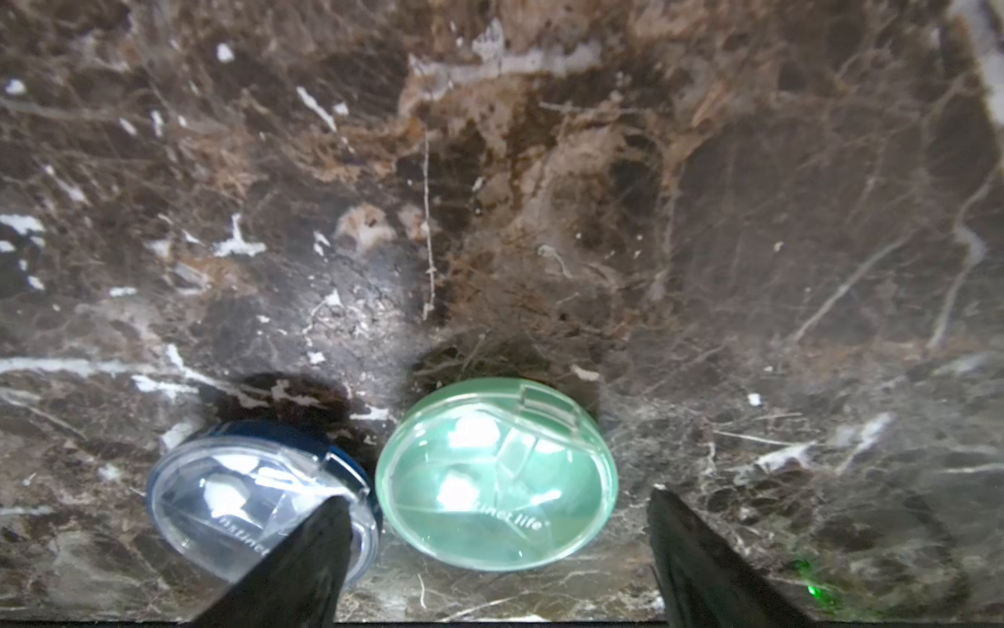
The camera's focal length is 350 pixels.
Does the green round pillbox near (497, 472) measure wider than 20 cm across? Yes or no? no
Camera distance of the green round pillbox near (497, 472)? 10.7 cm
